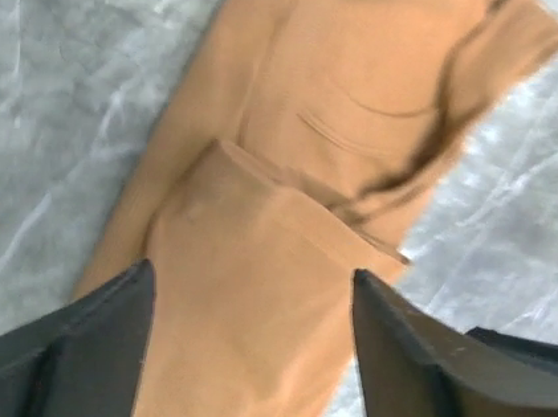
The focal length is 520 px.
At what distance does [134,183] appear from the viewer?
20.7cm

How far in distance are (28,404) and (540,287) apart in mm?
559

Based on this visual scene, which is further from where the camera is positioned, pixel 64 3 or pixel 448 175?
pixel 448 175

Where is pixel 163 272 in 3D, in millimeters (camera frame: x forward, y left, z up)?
(218, 49, -27)

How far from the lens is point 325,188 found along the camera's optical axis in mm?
272

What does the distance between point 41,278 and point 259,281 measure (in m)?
0.092

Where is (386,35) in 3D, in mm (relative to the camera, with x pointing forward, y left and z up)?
(267, -55, 89)

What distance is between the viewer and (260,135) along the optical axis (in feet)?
0.751

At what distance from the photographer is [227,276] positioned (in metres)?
0.231

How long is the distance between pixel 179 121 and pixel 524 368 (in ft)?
0.523

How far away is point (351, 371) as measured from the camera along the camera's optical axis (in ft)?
1.212

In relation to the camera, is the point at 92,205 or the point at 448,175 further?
the point at 448,175

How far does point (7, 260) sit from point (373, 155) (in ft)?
0.614

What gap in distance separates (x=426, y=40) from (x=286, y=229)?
0.139 m

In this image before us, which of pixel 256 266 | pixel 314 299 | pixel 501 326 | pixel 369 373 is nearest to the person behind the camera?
pixel 369 373

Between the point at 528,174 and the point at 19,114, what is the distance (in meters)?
0.383

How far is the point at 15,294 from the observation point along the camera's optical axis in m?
0.198

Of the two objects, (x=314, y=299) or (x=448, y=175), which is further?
(x=448, y=175)

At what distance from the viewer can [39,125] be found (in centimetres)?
18.1

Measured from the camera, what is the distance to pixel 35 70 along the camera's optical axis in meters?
0.174

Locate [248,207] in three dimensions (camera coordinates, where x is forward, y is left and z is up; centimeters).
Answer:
(22.0, 1.3, 0.0)

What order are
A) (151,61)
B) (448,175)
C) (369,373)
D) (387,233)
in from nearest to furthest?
(369,373) < (151,61) < (387,233) < (448,175)

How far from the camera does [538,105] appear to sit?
0.391 meters
